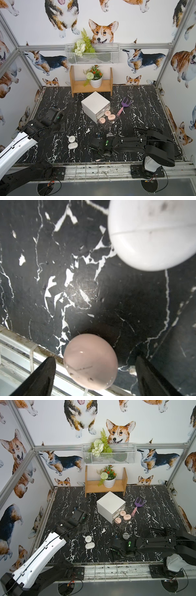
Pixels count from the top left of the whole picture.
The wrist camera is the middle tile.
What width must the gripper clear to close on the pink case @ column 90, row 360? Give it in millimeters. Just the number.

47

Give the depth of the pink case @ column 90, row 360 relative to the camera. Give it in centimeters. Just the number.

8.7

